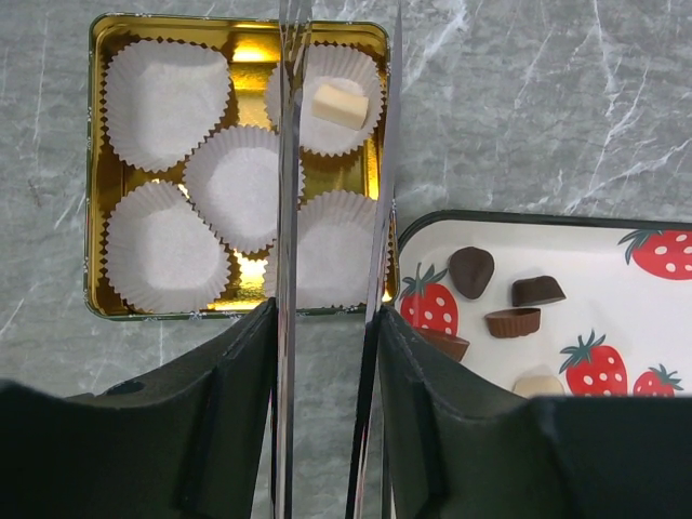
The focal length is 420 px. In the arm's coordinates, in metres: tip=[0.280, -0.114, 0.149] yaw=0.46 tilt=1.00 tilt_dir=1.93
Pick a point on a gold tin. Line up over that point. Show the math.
Gold tin: pixel (240, 51)
Where the gripper would land: (311, 311)
Offset right in the picture ≈ -0.047 m
Offset up in the picture ≈ 0.165 m
Picture right, in the arm's axes = (cos(yaw), sin(yaw)) = (cos(0.46), sin(0.46)) = (0.896, 0.444)
Picture up, in the arm's axes = (-sin(yaw), cos(yaw)) = (-0.444, 0.896)
Move = offset right * picture right + offset up * picture up = -0.047 * (0.896, 0.444) + 0.165 * (-0.444, 0.896) = (-0.115, 0.127) m
Goal = tip + move = (0.280, -0.114) + (-0.115, 0.127) = (0.165, 0.013) m
Distance to move = sqrt((-0.115)^2 + 0.127^2) = 0.171 m
Lined up before moving (within 0.02 m)? 0.171 >= 0.02, so no
